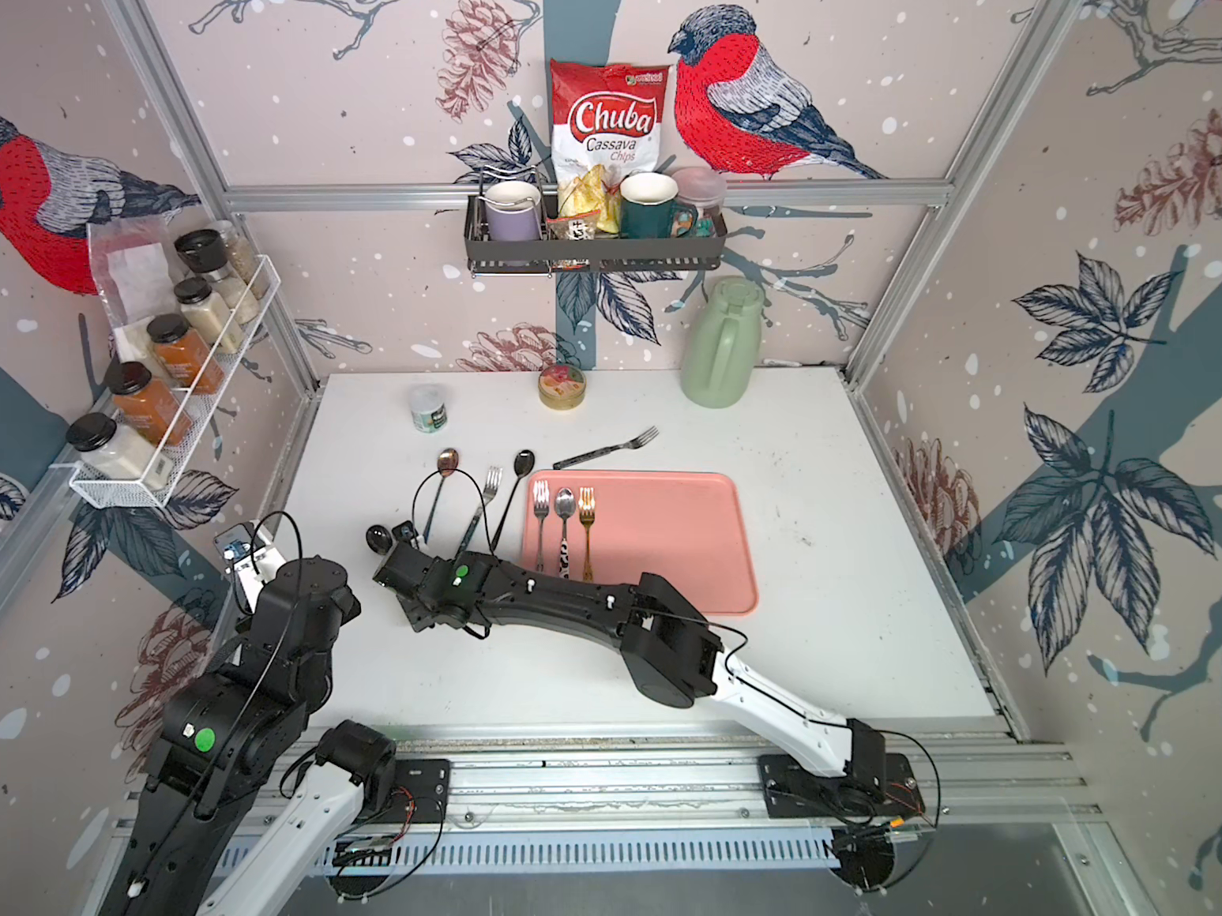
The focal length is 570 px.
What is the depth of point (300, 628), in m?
0.456
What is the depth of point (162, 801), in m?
0.406
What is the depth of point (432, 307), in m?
1.167
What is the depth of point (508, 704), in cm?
82.5
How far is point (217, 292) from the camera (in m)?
0.797
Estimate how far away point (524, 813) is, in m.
0.733
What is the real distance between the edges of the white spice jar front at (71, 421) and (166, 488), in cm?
11.5
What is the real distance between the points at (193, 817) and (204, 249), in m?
0.693
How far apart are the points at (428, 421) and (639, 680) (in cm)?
67.4
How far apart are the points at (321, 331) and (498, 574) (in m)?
0.757
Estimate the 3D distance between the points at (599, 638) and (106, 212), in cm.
80.3
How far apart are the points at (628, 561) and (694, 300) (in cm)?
55.3
